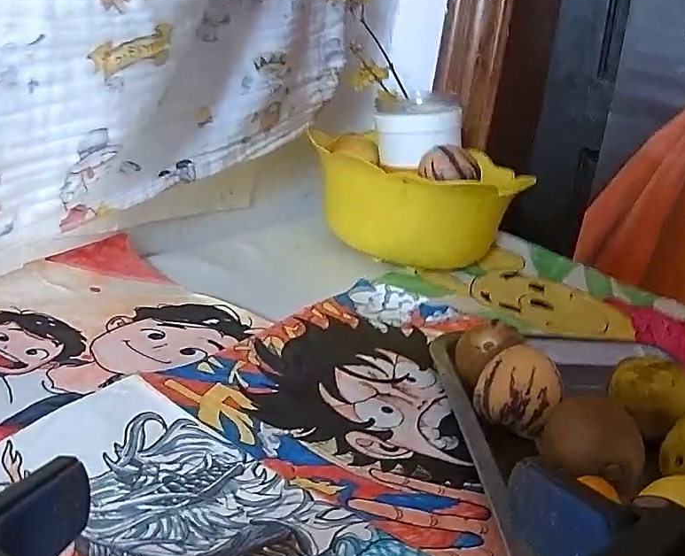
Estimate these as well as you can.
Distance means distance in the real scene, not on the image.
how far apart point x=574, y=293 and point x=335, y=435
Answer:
approximately 383 mm
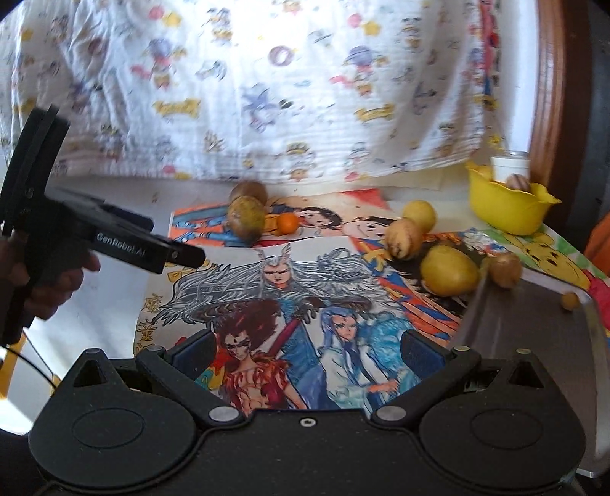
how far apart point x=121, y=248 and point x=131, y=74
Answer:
approximately 340 mm
